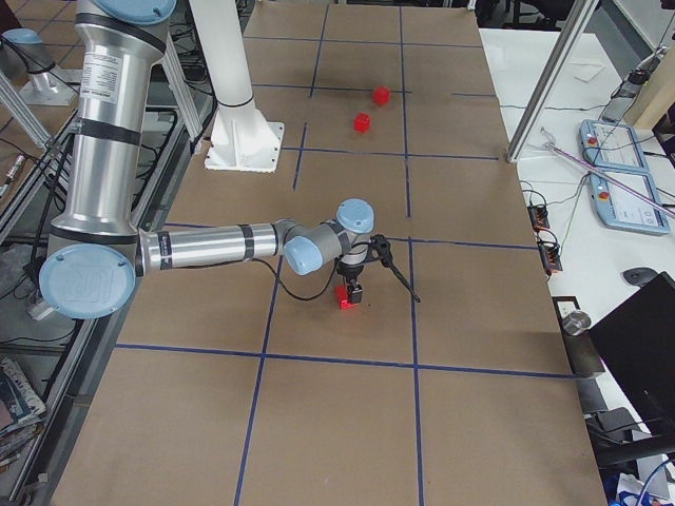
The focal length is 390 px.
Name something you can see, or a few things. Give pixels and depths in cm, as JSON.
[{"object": "red block", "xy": [362, 121], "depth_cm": 151.8}, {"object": "black monitor", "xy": [636, 343], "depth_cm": 85.9}, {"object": "aluminium frame post", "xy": [580, 18], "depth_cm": 101.9}, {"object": "stack of magazines", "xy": [22, 412], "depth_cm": 152.3}, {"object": "white central pedestal column", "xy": [242, 139], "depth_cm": 137.6}, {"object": "reacher grabber stick", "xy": [551, 144], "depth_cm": 164.1}]
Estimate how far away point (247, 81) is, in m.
1.24
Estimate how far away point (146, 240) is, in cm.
72.5
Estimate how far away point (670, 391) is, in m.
0.81
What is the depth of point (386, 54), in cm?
187.9
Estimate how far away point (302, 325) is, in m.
1.07
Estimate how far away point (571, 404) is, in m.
0.95
